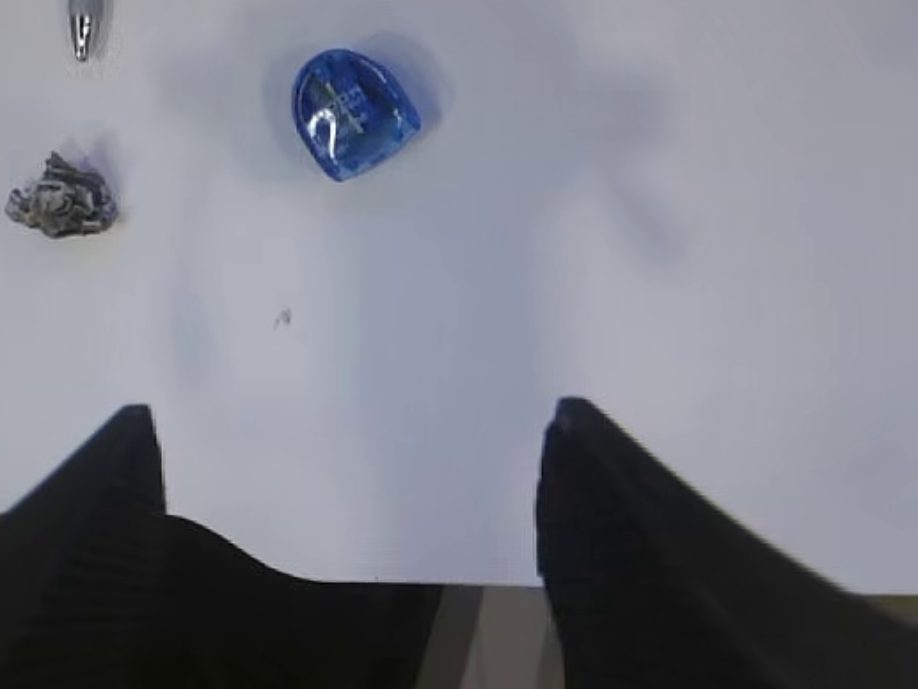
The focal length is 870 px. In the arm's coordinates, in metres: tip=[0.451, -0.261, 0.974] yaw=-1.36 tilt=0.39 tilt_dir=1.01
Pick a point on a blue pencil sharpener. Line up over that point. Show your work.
Blue pencil sharpener: pixel (356, 116)
Where the gripper would land: (485, 238)
Offset right in the image ≈ -0.041 m
Offset up in the image ≈ 0.041 m
Image right, in the arm's axes = (cos(yaw), sin(yaw)) = (cos(-1.36), sin(-1.36)) = (0.209, -0.978)
Image up, in the arm's axes = (-sin(yaw), cos(yaw)) = (0.978, 0.209)
Move = offset right × image right + offset up × image up = -0.041 × (0.209, -0.978) + 0.041 × (0.978, 0.209) = (0.032, 0.049) m
New position = tip + move = (0.451, -0.261) + (0.032, 0.049) = (0.483, -0.212) m
Distance to move = √(0.032² + 0.049²) = 0.059 m
Lined up already (within 0.02 m)? 0.059 ≥ 0.02, so no
